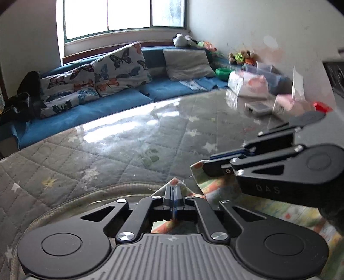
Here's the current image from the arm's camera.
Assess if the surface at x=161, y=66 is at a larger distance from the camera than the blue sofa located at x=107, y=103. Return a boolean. True
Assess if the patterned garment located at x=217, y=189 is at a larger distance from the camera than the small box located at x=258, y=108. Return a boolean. False
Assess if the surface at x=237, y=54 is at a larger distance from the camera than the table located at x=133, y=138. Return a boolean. True
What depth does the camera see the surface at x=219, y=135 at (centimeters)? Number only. 27.0
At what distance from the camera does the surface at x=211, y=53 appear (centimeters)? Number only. 185.1
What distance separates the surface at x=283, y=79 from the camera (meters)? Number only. 1.225
